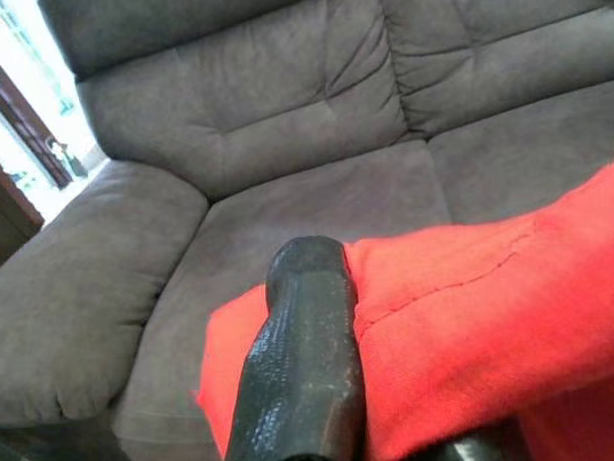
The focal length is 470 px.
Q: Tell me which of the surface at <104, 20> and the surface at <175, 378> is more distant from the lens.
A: the surface at <104, 20>
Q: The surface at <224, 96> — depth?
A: It's 0.928 m away.
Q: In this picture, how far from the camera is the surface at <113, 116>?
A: I'd say 0.978 m.
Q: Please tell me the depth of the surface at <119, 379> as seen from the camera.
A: About 0.645 m.
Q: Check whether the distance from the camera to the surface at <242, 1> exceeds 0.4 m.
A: yes
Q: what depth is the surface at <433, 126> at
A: Around 0.898 m.
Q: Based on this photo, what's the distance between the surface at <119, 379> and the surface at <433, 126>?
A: About 0.700 m, straight-line.
